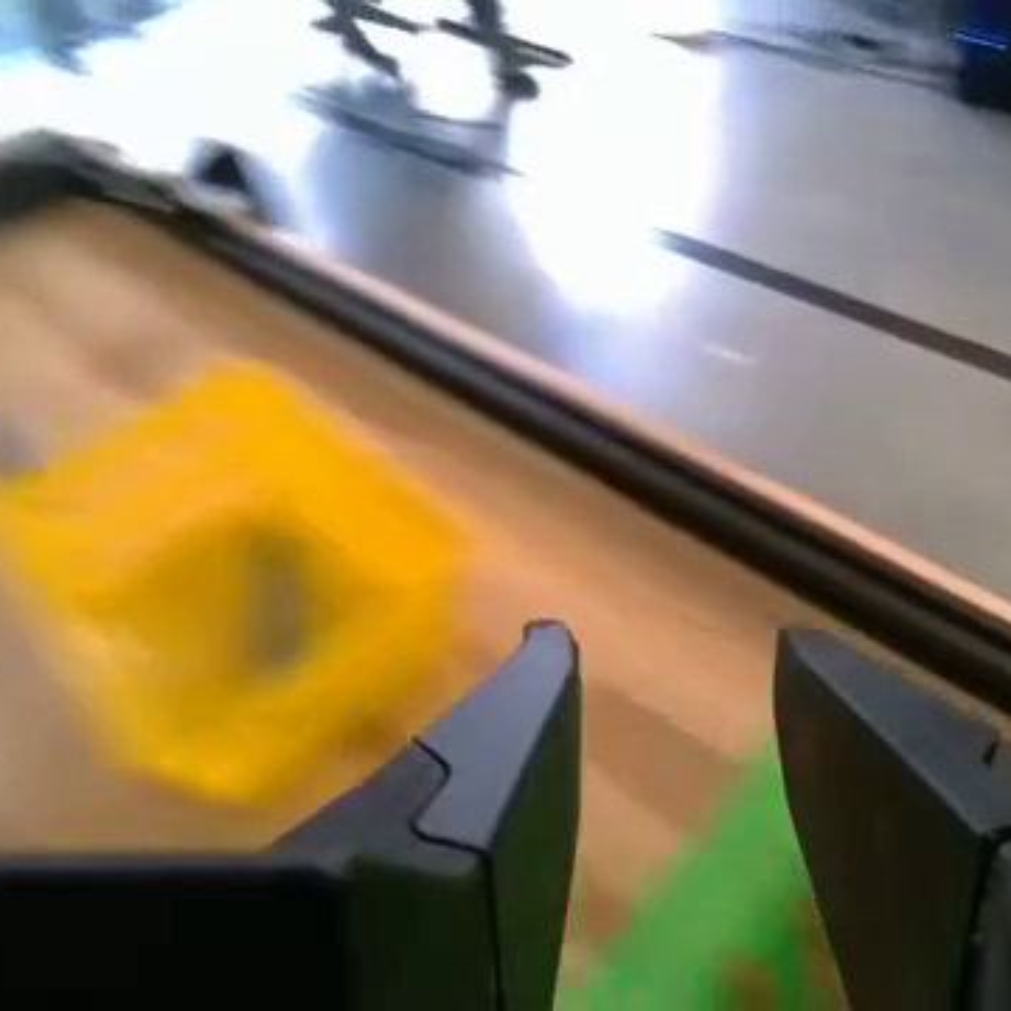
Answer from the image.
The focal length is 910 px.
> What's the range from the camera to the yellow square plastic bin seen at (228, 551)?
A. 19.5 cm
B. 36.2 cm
B. 36.2 cm
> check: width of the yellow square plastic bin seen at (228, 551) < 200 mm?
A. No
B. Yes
B. Yes
